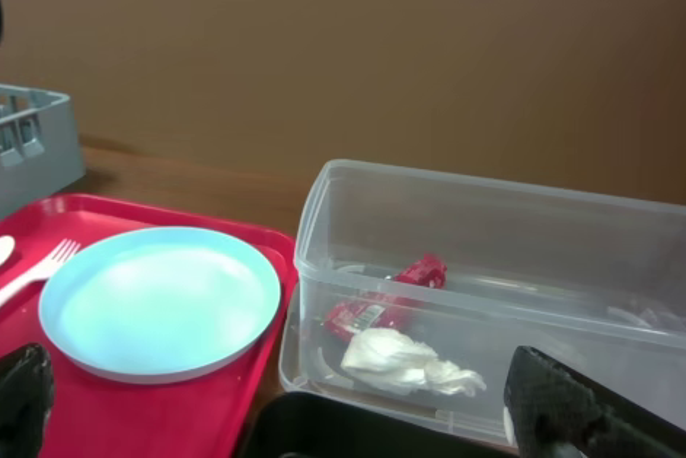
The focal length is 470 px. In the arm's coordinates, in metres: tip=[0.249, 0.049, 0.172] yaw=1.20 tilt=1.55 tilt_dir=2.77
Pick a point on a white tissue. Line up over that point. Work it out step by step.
White tissue: at (392, 362)
Going straight down, the gripper lands: below the picture
Gap right in the picture ≈ 0.080 m
Gap up in the picture ≈ 0.151 m
Picture right, in the arm's axes = (cos(yaw), sin(yaw)) = (cos(1.20), sin(1.20)) = (0.362, 0.932)
Picture up, in the arm's axes = (-sin(yaw), cos(yaw)) = (-0.932, 0.362)
Move = gap right * picture right + gap up * picture up = 0.080 * (0.362, 0.932) + 0.151 * (-0.932, 0.362) = (-0.112, 0.129) m
New position = tip + move = (0.249, 0.049) + (-0.112, 0.129) = (0.137, 0.178) m
Distance to move = sqrt((-0.112)^2 + 0.129^2) = 0.171 m
Lined up before the move (within 0.02 m)? 0.171 >= 0.02, so no
